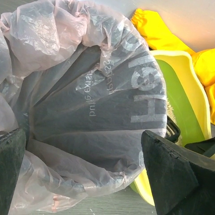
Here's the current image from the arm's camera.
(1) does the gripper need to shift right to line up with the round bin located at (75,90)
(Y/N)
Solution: N
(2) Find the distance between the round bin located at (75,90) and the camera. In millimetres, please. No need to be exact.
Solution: 299 millimeters
